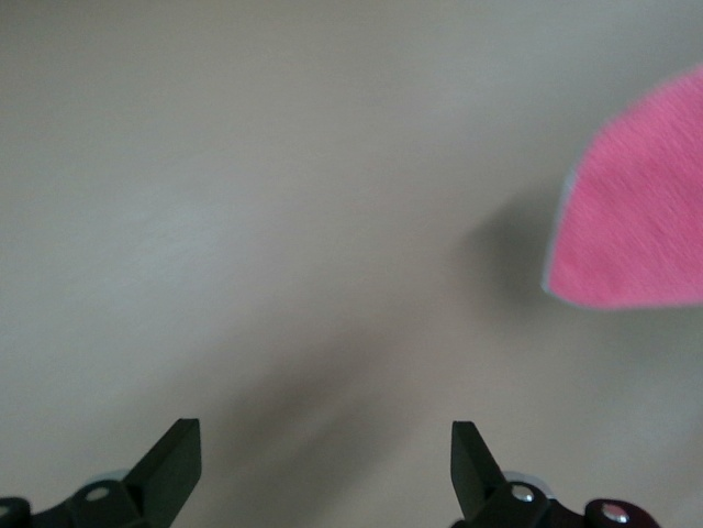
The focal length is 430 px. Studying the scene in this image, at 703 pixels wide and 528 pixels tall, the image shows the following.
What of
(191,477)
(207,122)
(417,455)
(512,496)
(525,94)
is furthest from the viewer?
(525,94)

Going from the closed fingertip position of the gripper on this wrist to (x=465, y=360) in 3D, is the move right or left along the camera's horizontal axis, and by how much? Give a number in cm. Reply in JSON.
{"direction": "right", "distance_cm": 10.9}

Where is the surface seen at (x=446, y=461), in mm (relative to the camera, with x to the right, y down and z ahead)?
(79, 167, 367)

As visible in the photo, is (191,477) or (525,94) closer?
(191,477)

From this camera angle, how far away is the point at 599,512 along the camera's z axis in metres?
0.096

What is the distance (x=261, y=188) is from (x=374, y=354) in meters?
0.159

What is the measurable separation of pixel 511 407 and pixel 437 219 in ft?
0.614

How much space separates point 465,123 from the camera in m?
0.389

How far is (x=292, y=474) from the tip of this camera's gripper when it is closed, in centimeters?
19.1

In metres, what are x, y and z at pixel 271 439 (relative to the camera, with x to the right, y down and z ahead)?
(-0.063, 0.129, 0.321)

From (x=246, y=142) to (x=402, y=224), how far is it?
0.142m

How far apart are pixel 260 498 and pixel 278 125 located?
0.925 feet

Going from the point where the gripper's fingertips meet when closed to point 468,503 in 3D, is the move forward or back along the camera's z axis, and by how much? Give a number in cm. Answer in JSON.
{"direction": "back", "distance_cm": 3.8}

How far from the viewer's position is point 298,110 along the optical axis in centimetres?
33.4

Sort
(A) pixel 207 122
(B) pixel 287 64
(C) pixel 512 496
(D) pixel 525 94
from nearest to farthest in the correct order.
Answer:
(C) pixel 512 496 → (A) pixel 207 122 → (B) pixel 287 64 → (D) pixel 525 94

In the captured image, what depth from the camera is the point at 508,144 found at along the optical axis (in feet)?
1.323

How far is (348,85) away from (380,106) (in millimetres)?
32

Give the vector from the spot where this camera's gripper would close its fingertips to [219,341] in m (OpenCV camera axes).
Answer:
(-0.088, -0.010, 0.143)

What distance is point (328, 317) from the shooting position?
1.111 ft

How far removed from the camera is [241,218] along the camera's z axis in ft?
1.036

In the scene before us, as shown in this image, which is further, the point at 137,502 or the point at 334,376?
the point at 334,376

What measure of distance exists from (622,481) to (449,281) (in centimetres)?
28.2

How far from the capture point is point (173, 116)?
11.88 inches

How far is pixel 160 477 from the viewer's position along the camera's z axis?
0.120 meters

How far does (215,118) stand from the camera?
312mm

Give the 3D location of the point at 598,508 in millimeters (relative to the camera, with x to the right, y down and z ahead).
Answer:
(56, 56, 98)

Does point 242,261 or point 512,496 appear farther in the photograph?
point 242,261
